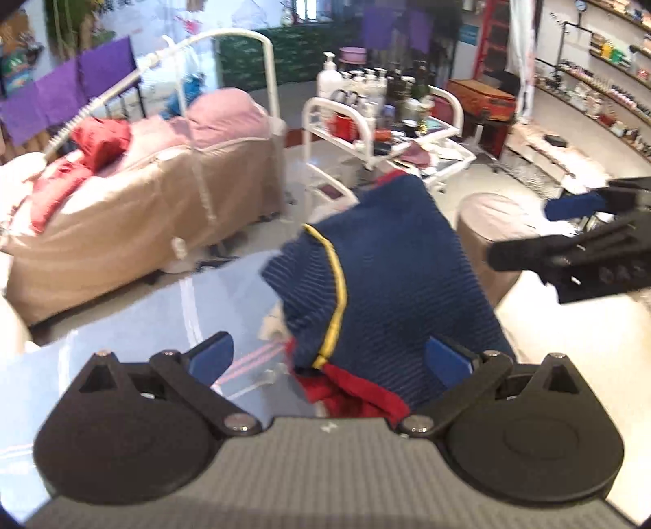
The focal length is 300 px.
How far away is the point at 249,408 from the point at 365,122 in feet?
2.467

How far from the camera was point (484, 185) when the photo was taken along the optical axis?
178.9 cm

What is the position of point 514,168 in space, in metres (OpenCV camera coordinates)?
(1.347, -0.687, 1.823)

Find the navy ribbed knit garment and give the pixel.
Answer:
[390,280]

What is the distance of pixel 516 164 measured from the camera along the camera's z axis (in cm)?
178.7

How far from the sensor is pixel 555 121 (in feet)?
5.136

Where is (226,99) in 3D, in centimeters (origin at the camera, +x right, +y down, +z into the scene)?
(-45.0, -72.7, 115.8)

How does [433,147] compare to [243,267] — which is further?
[433,147]

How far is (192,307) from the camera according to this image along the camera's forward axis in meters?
0.551

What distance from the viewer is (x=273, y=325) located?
0.377 m

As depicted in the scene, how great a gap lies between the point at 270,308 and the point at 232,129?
2.858 ft

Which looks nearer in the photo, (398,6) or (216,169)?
(216,169)

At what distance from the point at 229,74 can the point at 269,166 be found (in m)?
2.290

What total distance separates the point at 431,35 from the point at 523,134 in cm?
150.7

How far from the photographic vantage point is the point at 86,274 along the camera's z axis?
104.7cm

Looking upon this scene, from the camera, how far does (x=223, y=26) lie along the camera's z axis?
100.80 inches

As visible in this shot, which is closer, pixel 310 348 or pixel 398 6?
pixel 310 348

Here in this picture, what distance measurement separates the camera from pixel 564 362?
0.238 ft
